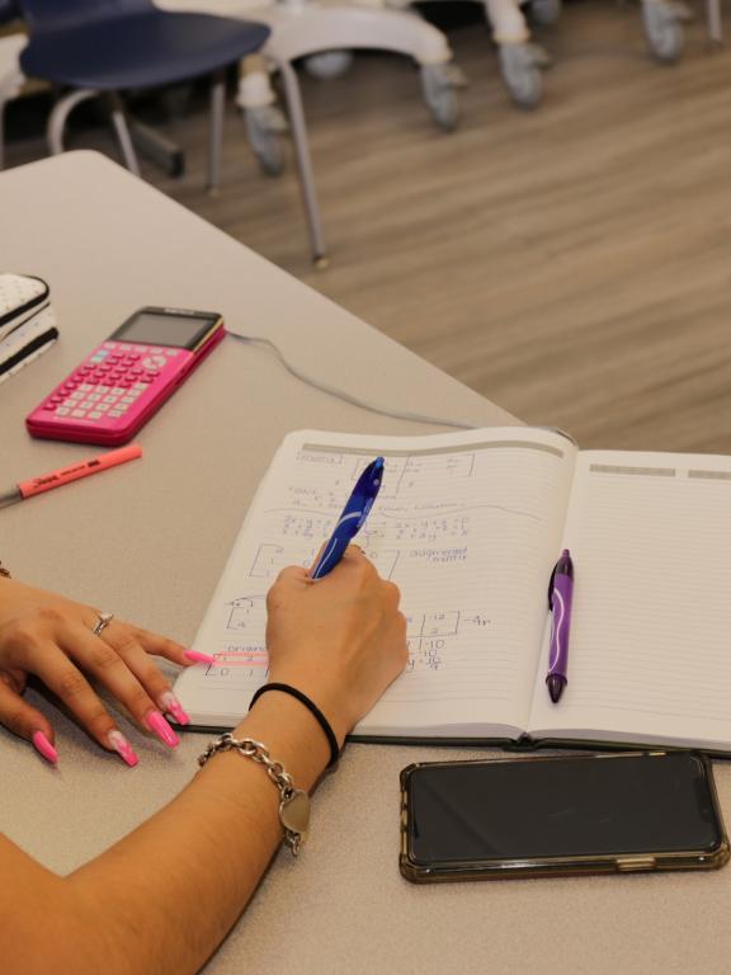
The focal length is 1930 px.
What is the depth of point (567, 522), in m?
1.106
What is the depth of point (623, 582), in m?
1.058
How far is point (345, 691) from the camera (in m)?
0.999
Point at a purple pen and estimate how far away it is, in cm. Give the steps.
Pixel: (560, 623)
Edge pixels: (555, 703), (564, 549)
Apparent span = sqrt((564 - 555)^2 + (703 - 549)^2) = 154 px
True span: about 8.3 cm
Depth = focal length * true span / apparent span = 1930 * 8.3 / 154 = 104.0 cm
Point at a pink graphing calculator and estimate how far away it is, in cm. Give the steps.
Pixel: (127, 376)
Edge pixels: (33, 434), (218, 315)
Apparent span = sqrt((218 - 33)^2 + (434 - 315)^2) = 220 px
True span: about 14.9 cm
Depth = focal length * true span / apparent span = 1930 * 14.9 / 220 = 130.7 cm
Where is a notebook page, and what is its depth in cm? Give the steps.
Pixel: (428, 550)
Edge pixels: (199, 634), (561, 523)
Apparent span = sqrt((561 - 199)^2 + (634 - 523)^2) = 379 px
True span: about 21.5 cm
Depth = focal length * true span / apparent span = 1930 * 21.5 / 379 = 109.5 cm
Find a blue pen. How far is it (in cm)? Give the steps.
Pixel: (350, 518)
Edge pixels: (319, 578), (382, 457)
Apparent span = sqrt((382 - 319)^2 + (578 - 457)^2) = 136 px
True span: about 7.3 cm
Depth = focal length * true span / apparent span = 1930 * 7.3 / 136 = 103.6 cm
